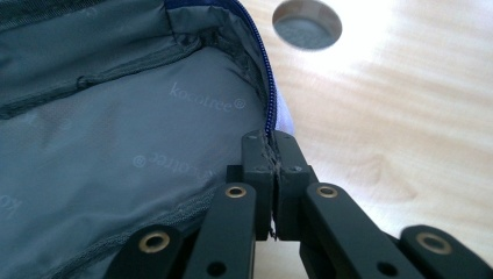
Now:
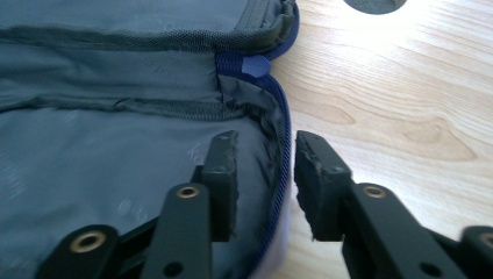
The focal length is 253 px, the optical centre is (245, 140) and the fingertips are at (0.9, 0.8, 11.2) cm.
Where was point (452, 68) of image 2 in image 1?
[387, 102]
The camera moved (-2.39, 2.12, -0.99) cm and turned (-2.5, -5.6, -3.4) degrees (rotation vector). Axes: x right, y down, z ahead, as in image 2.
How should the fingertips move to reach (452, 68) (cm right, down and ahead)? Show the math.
In image 1: (387, 102)
Lens distortion: small
With the camera's turn undone = (387, 102) rotated by (2.5, 5.6, 3.4) degrees = (425, 98)
Shift in y = 98 − 68 = 30 px
Pixels from centre = 98 − 140 = -42 px
Depth = (focal length × move down − pixels from centre × move ahead) ÷ shift = (253 × 2.12 − (-42) × (-0.99)) ÷ 30 = (536.36 − 41.58) ÷ 30 = 494.78 ÷ 30 = 16.5 cm
Right of the camera ≈ 13.7 cm
Down from the camera ≈ -4.8 cm
From the fingertips = (right, down, depth) − fingertips = (13.7, -4.8, 16.5) − (0.9, 0.8, 11.2) = (12.8, -5.6, 5.3) cm
Would closing now pinch that exact spot? no
